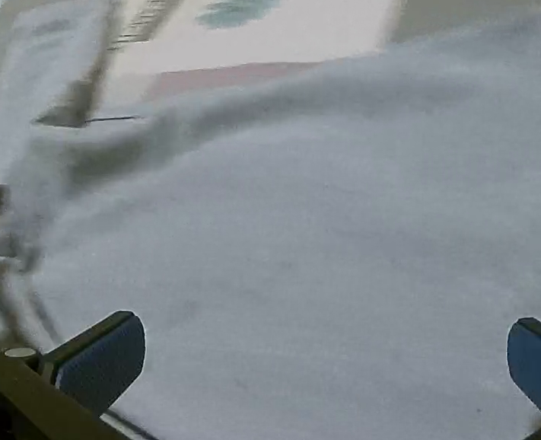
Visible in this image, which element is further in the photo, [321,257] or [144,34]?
[144,34]

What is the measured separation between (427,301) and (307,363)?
5.3cm

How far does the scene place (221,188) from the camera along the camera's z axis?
0.293 m

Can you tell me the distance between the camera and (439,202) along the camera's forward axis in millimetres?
242

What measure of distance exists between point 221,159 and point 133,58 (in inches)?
6.67

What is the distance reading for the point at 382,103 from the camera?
287 millimetres

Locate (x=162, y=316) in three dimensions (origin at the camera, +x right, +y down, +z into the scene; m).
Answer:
(-0.050, 0.045, 0.258)

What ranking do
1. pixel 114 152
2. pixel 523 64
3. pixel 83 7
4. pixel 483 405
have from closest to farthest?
pixel 483 405
pixel 523 64
pixel 114 152
pixel 83 7

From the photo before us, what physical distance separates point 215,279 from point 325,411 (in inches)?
3.32

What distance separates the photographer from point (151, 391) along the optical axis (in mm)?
235

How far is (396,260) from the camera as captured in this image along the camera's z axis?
233 millimetres

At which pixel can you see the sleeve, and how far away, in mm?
[51, 77], 450 mm

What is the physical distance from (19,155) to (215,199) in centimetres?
18.6

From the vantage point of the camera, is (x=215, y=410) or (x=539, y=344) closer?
(x=539, y=344)

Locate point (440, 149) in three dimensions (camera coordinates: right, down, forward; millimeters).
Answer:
(80, -33, 258)

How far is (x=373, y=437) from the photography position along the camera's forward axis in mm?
193

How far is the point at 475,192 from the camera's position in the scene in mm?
237

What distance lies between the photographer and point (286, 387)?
217 millimetres
